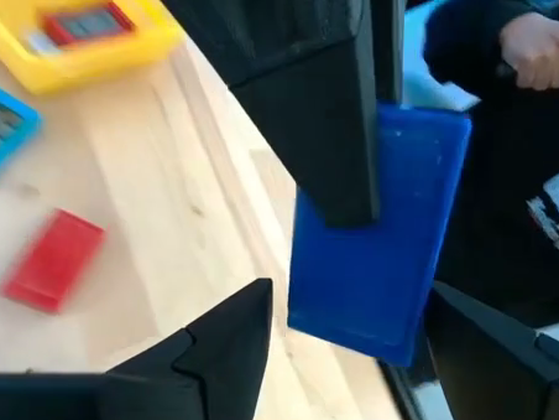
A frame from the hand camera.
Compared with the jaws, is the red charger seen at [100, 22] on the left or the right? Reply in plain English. To reach the red charger seen at [100, 22], the hand has to go left.
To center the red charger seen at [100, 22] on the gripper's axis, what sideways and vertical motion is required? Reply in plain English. The alignment correction needed for the red charger seen at [100, 22] in the gripper's frame is 7.0 inches left and 4.0 inches up.
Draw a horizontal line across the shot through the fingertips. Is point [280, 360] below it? Yes.
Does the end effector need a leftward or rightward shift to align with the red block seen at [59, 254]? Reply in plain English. With respect to the fingers, the red block seen at [59, 254] is located on the left.
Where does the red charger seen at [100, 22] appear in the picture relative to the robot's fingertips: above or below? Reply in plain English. In the picture, the red charger seen at [100, 22] is above the robot's fingertips.
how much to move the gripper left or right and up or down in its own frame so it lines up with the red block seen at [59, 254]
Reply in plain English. Aligning the claw with the red block seen at [59, 254] in the tool frame takes 6.7 inches left and 1.9 inches down.
